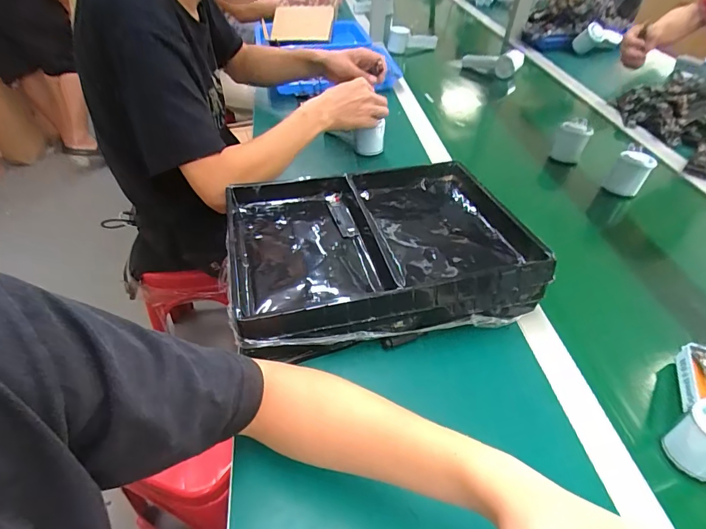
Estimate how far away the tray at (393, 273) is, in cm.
55.8
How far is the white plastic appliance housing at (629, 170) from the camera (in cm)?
71.2
